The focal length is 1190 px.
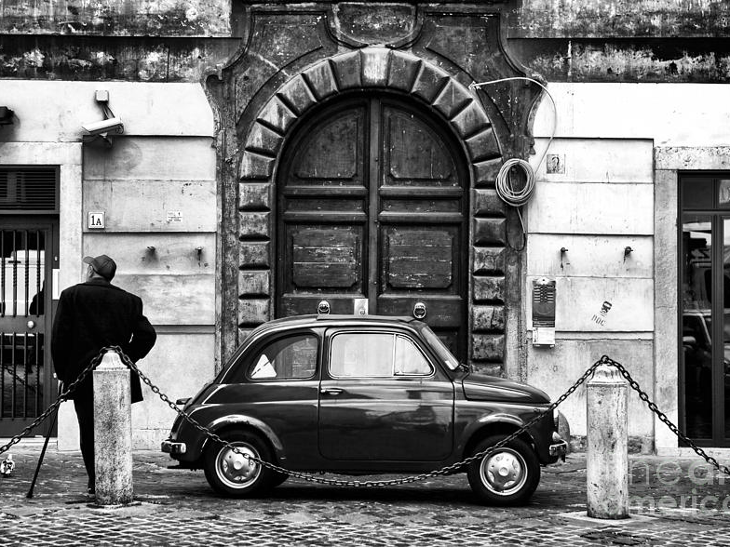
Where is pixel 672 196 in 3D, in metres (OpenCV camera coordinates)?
(3.39, -0.85, 13.18)

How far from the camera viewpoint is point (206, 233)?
13081mm

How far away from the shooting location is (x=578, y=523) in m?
8.73

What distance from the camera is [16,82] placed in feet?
42.8

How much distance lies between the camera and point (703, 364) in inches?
524

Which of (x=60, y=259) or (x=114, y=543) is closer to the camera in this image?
(x=114, y=543)

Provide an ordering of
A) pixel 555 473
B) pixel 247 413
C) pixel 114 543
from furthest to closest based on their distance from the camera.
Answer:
pixel 555 473 → pixel 247 413 → pixel 114 543

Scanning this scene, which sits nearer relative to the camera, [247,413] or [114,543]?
[114,543]

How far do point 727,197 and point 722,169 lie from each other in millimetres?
373

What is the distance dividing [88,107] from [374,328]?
4.98m

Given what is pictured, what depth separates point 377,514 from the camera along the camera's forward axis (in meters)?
9.03

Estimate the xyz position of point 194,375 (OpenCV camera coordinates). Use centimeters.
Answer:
(-187, 112, 1305)

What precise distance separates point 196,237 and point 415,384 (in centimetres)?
426

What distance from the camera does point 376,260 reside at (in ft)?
43.5

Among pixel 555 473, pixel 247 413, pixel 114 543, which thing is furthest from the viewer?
pixel 555 473

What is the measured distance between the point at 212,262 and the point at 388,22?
10.8 feet

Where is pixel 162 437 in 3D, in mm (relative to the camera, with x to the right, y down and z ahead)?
(-2196, 1782, 12936)

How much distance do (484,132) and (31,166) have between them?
196 inches

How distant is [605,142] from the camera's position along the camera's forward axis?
1319 centimetres

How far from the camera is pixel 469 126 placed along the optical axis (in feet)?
43.1

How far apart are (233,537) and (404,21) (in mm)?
7002

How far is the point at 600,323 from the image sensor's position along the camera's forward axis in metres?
13.1

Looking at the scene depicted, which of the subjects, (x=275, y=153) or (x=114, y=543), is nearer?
(x=114, y=543)
